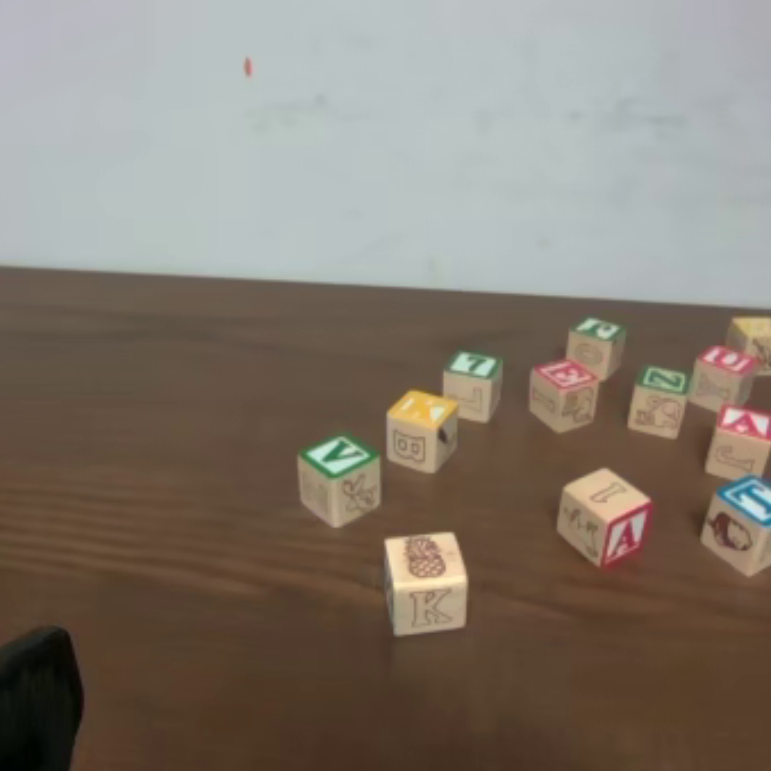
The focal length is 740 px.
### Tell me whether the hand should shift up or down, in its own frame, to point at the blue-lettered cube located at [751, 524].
down

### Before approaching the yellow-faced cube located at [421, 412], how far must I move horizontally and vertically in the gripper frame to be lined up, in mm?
left: 4 / down: 104

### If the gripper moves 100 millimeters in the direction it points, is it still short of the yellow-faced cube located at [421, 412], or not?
Yes.

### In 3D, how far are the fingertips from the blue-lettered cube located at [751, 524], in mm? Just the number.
277

